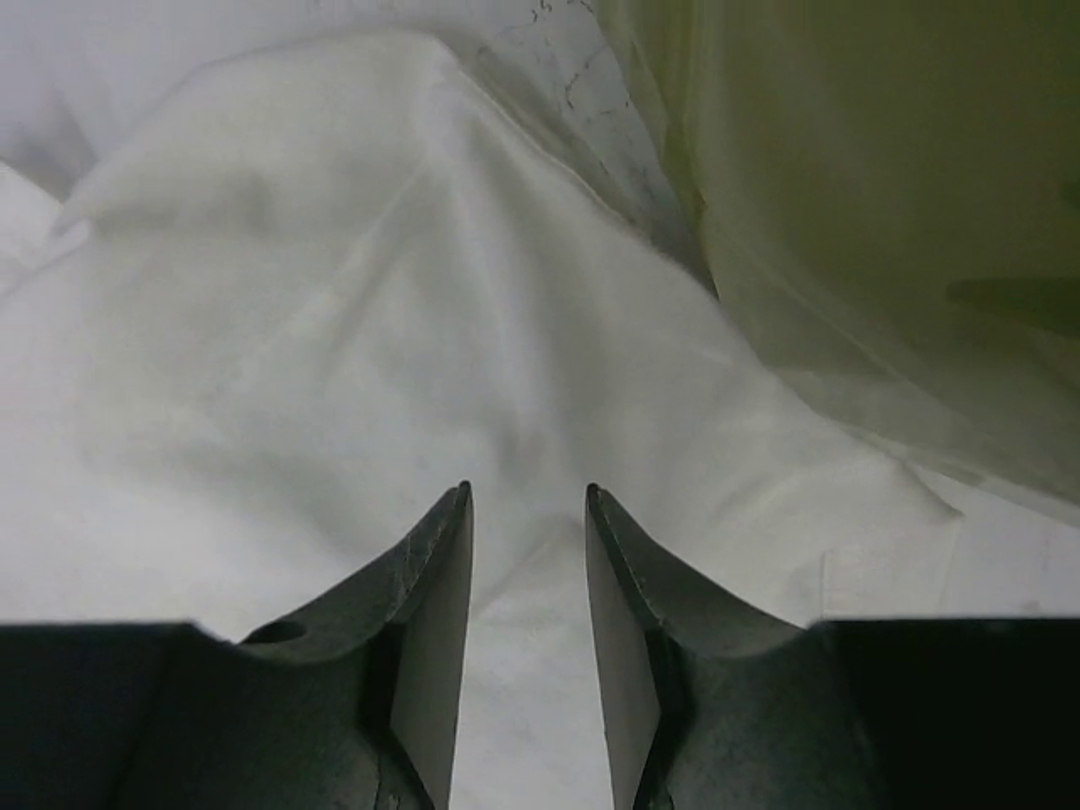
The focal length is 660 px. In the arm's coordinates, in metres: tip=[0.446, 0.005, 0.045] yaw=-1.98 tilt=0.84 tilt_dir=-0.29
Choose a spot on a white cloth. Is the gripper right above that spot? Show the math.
White cloth: pixel (340, 299)
Going straight down, the gripper lands at: (542, 480)
Gap right in the picture ≈ -0.056 m
Gap up in the picture ≈ 0.049 m
Picture right, in the arm's axes = (cos(yaw), sin(yaw)) = (cos(-1.98), sin(-1.98)) = (-0.398, -0.917)
Picture up, in the arm's axes = (-sin(yaw), cos(yaw)) = (0.917, -0.398)
Move = gap right * picture right + gap up * picture up = -0.056 * (-0.398, -0.917) + 0.049 * (0.917, -0.398) = (0.067, 0.032) m
Target = tip + move = (0.446, 0.005) + (0.067, 0.032) = (0.513, 0.037) m
Length of the move = sqrt(0.067^2 + 0.032^2) = 0.074 m
Lined up (within 0.02 m)? 0.074 >= 0.02, so no
